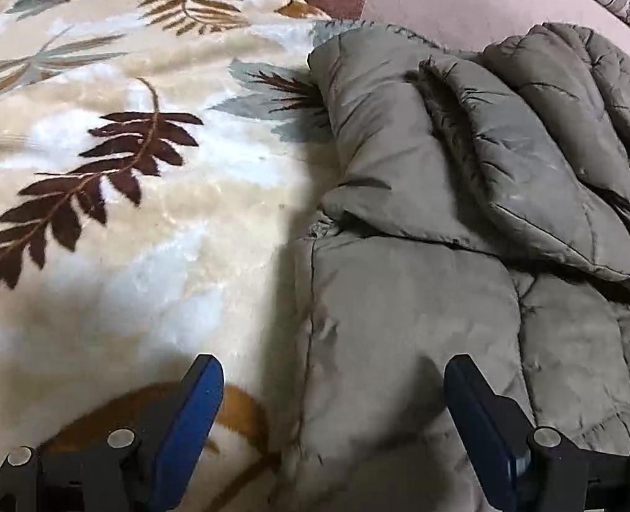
the olive padded jacket at 523,279 / the leaf-print blanket at 58,186 distance - 9.5 inches.
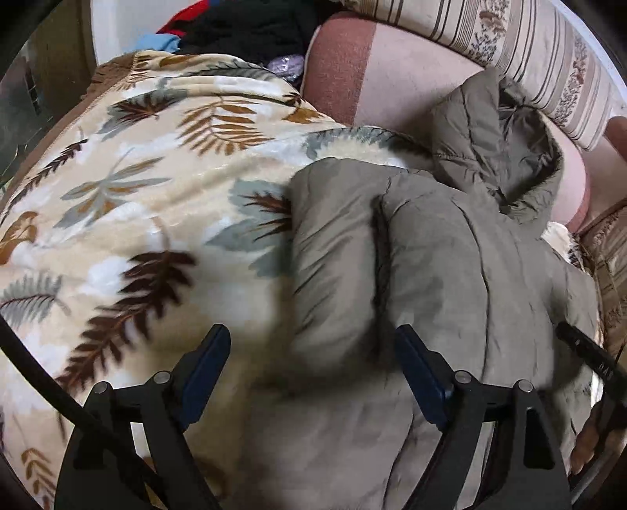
point 352,253 / the cream leaf-print blanket at 137,195 distance - 8.8 inches.
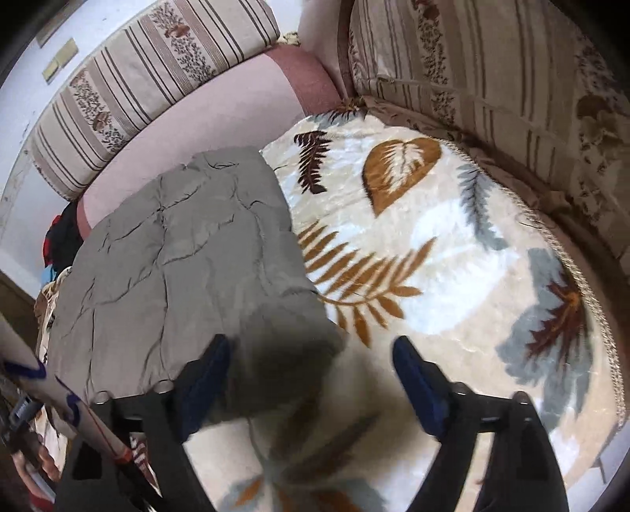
the garment at 177,256 / the blanket at 433,256 distance - 8.8 inches.
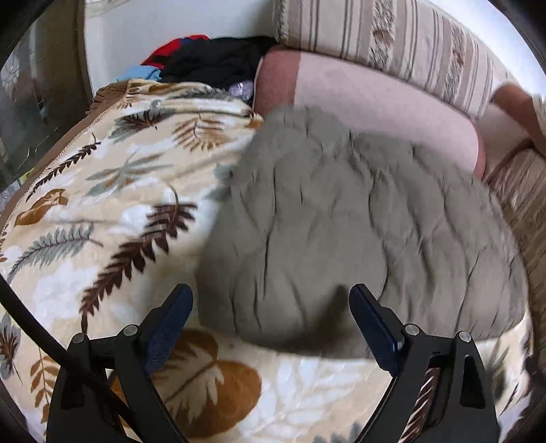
the grey quilted garment at 341,218 / the pink bolster at 375,102 distance - 17.3 inches.
